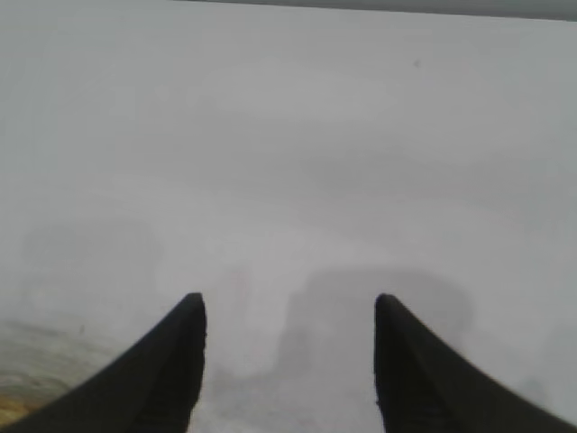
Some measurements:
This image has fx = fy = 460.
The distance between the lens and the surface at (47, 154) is 35 centimeters.
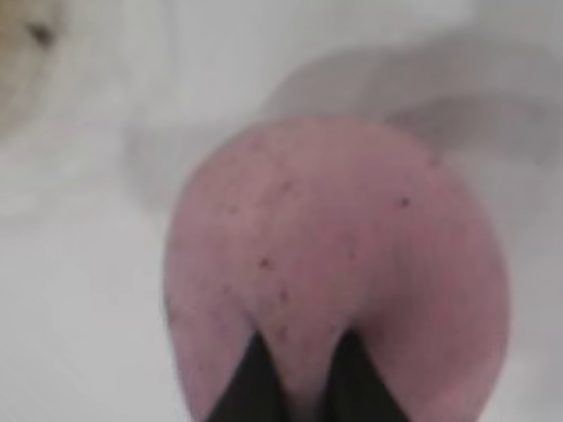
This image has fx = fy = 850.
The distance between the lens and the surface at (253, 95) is 19 centimeters.
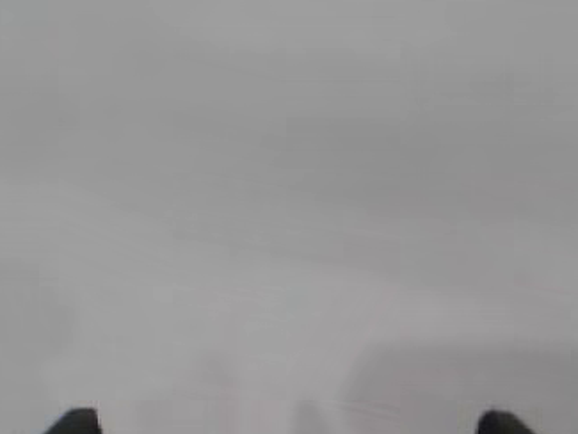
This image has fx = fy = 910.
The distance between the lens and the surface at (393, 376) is 27 centimeters.
